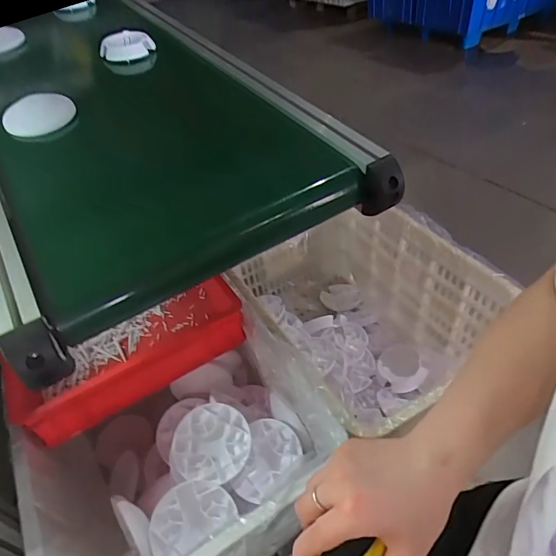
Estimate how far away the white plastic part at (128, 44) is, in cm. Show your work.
Edges: (99, 48), (156, 48)
Physical size ≈ 11.1 cm
Size in pixels = 156 − 99 = 57 px
Focal length ≈ 420 px
Depth = focal length × physical size ÷ size in pixels = 420 × 11.1 ÷ 57 = 81.8 cm
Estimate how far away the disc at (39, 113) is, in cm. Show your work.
Edges: (2, 126), (74, 103)
Physical size ≈ 11.9 cm
Size in pixels = √((74 − 2)² + (126 − 103)²) = 76 px
Depth = focal length × physical size ÷ size in pixels = 420 × 11.9 ÷ 76 = 65.8 cm
